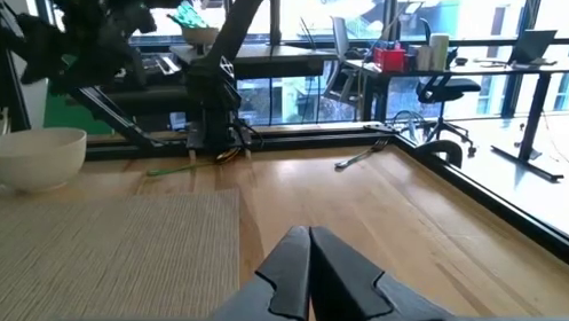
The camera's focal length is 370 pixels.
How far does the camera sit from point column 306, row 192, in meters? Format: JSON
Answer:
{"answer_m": 0.569}
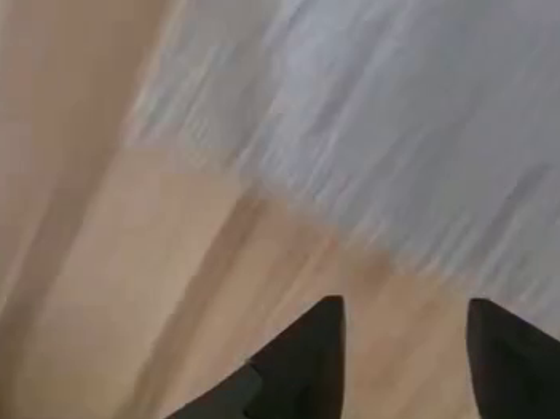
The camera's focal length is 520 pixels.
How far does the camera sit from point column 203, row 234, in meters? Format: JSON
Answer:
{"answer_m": 0.181}
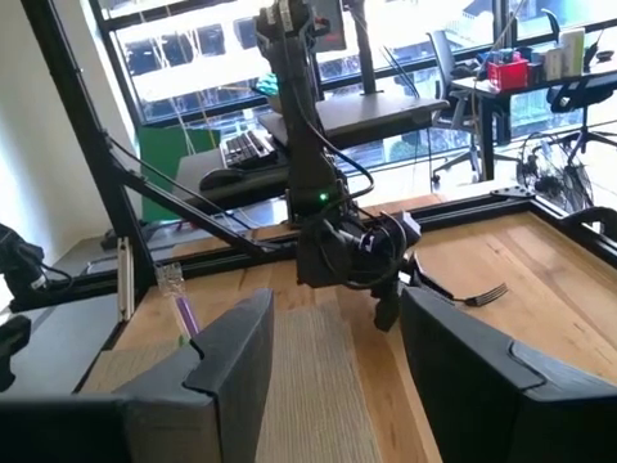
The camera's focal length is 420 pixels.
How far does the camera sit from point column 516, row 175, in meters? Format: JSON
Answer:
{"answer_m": 2.987}
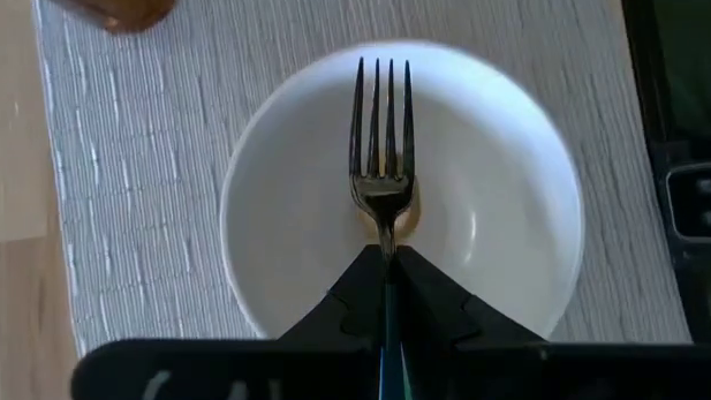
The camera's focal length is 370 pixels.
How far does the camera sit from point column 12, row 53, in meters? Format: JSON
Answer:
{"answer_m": 0.219}
